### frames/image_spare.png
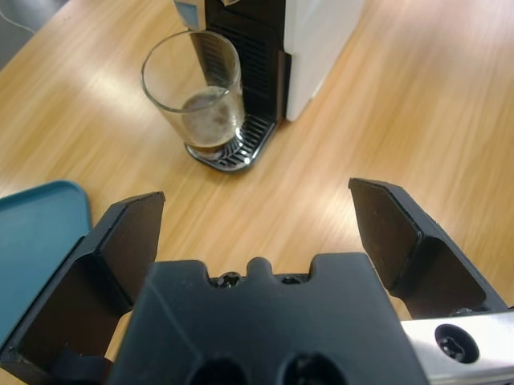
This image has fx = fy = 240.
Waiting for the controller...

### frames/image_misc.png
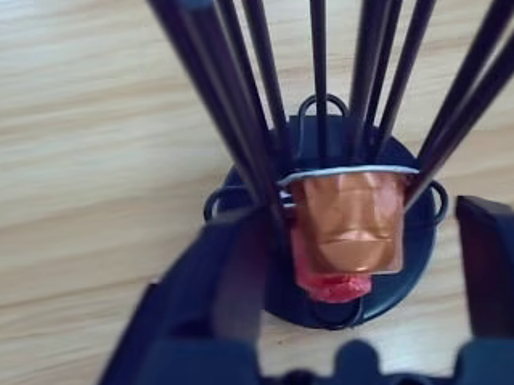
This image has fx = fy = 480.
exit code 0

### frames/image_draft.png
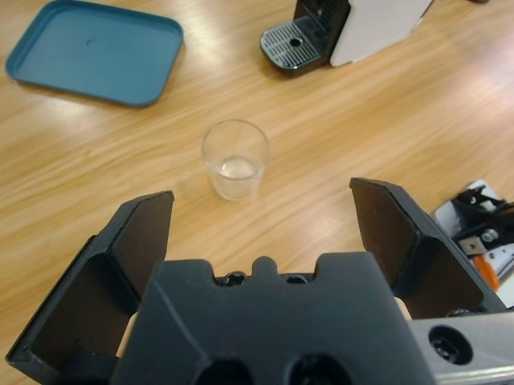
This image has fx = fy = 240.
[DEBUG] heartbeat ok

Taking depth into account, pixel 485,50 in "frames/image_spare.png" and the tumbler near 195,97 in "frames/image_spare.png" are 0.365 m apart.
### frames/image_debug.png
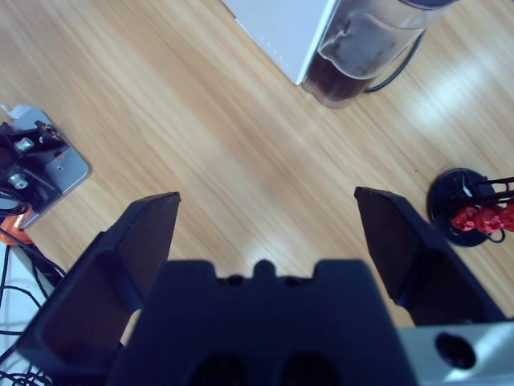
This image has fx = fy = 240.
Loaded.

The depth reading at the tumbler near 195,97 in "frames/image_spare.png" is 0.228 m.
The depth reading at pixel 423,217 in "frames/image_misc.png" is 0.236 m.
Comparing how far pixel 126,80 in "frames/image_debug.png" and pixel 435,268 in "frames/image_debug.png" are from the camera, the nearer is pixel 435,268 in "frames/image_debug.png".
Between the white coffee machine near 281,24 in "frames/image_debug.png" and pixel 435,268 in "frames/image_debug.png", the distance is 0.295 m.
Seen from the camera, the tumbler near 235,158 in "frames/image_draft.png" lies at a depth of 0.335 m.
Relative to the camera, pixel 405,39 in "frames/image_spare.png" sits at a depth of 0.299 m.
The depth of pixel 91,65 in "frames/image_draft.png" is 0.352 m.
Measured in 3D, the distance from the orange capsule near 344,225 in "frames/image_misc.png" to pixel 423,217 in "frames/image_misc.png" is 0.149 m.
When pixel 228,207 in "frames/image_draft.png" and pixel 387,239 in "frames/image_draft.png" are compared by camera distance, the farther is pixel 228,207 in "frames/image_draft.png".
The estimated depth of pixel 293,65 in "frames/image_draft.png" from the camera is 0.356 m.
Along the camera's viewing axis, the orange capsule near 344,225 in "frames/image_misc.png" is 0.102 m out.
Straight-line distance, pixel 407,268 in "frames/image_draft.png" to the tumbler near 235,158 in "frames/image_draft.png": 0.284 m.
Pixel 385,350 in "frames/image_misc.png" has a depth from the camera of 0.227 m.
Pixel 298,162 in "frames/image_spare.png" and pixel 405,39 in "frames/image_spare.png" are 0.220 m apart.
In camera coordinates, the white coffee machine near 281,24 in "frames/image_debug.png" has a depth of 0.266 m.
